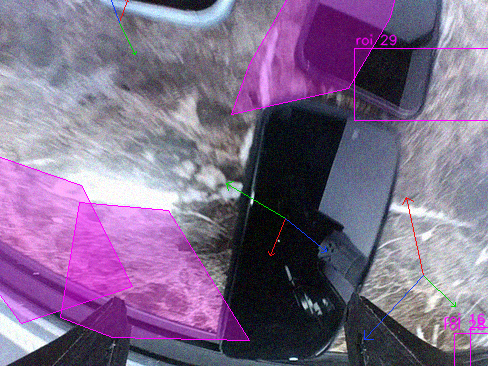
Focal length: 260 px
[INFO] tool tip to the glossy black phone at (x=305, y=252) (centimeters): 5.2
